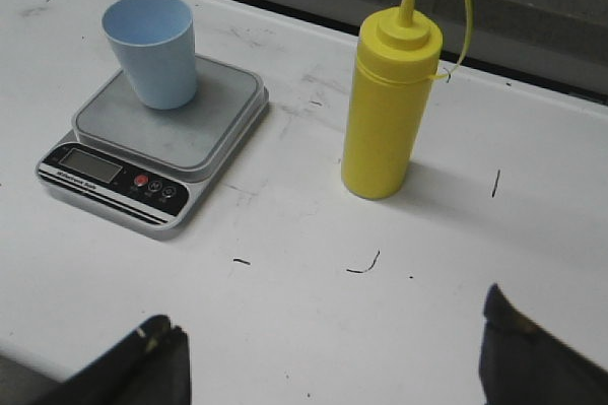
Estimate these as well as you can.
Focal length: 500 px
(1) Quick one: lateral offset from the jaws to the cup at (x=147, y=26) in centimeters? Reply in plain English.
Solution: Compared with the fingertips, the cup at (x=147, y=26) sits off to the side by 16.4 centimetres to the left.
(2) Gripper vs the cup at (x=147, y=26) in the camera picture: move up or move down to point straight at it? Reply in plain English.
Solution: As shown by the wrist cam, the gripper reaches the cup at (x=147, y=26) in aim by moving up.
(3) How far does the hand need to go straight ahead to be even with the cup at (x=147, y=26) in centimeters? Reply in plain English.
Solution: The along-axis distance from the fingertips to the cup at (x=147, y=26) works out to 38.7 centimetres.
